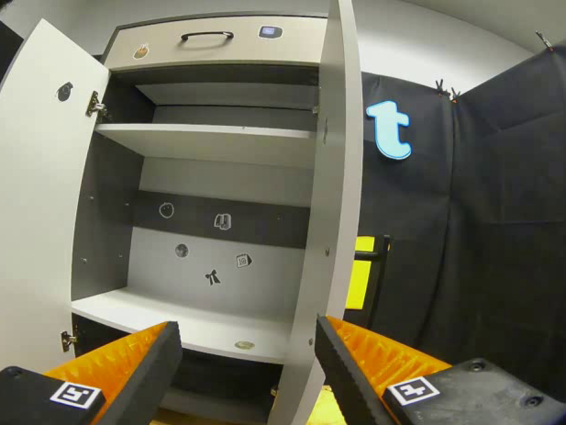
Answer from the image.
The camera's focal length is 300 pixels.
Along the viewing direction, how far away is the surface at (x=238, y=143), in cm? A rough figure will do. Digits only.
=> 59
Along the viewing direction, how far away is the surface at (x=68, y=287), in cm? A rough figure will do. Digits only.
=> 48
Along the viewing direction, how far away is the surface at (x=224, y=329), in cm? A rough figure will do. Digits only.
=> 61
Along the viewing direction, how far away is the surface at (x=268, y=177), in cm? A rough figure will do. Digits only.
=> 81
Along the viewing direction, how far away is the surface at (x=194, y=305), in cm? A rough figure will do. Digits only.
=> 75
